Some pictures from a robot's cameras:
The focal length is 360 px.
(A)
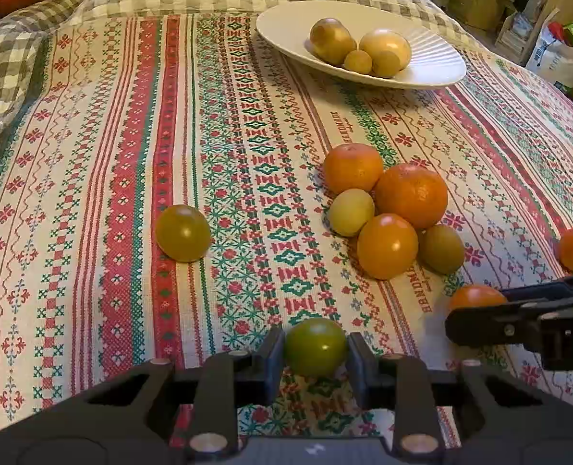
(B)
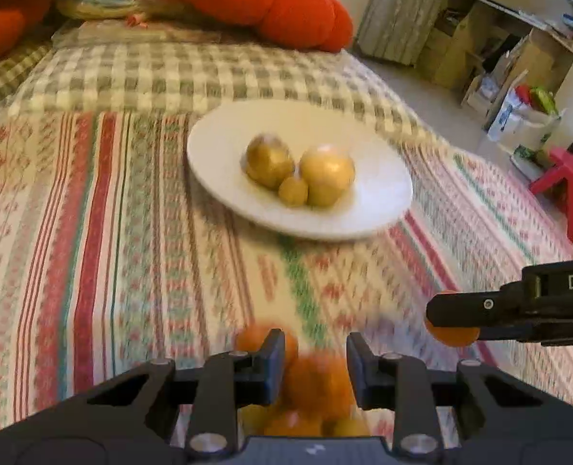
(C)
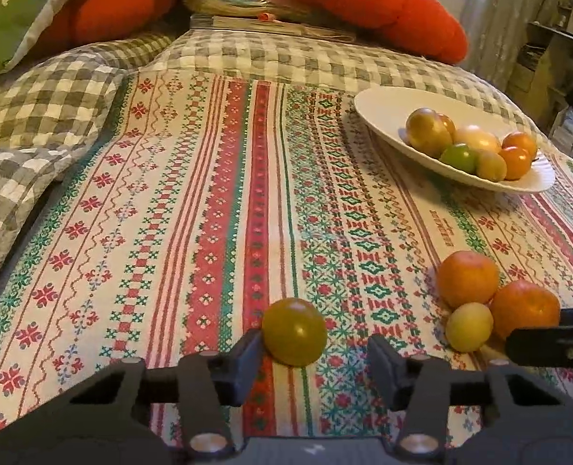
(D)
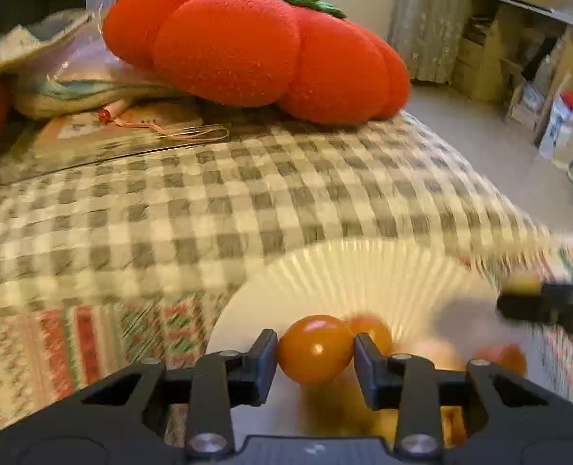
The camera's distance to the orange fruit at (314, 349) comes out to 13.0 centimetres.
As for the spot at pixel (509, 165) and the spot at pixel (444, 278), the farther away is the spot at pixel (509, 165).
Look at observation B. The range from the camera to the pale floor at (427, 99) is 166.8 centimetres.
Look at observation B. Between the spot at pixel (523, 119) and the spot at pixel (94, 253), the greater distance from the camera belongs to the spot at pixel (523, 119).
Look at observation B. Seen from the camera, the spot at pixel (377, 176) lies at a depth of 32.3 centimetres.
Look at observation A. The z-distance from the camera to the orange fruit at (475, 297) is 14.3 centimetres.
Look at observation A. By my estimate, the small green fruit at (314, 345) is 12.7 centimetres from the camera.
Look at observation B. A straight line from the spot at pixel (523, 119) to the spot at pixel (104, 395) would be 180.2 centimetres long.
